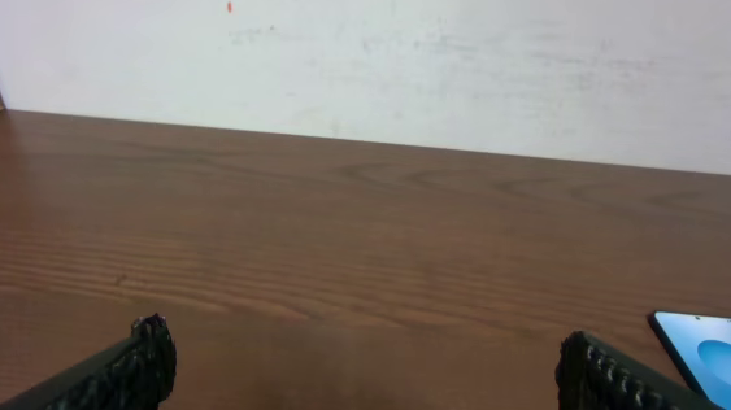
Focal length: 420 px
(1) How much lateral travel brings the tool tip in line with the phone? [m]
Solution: Right 0.261 m.
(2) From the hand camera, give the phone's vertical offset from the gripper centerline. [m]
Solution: Down 0.162 m.
